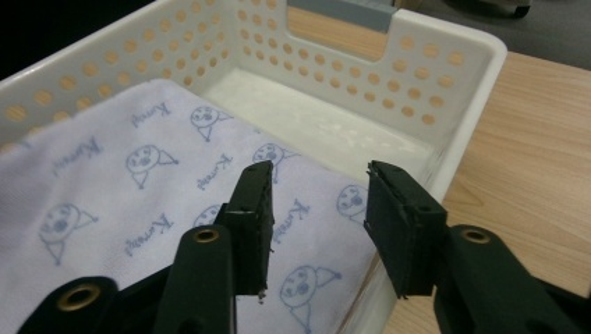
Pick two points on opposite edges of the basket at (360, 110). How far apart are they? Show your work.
Physical span ≈ 22.5 cm
Edge pixels: (41, 61), (481, 111)
Span in pixels = √((481 − 41)² + (111 − 61)²) = 443 px
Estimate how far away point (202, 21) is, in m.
0.23
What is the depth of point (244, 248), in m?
0.07
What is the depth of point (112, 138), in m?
0.19
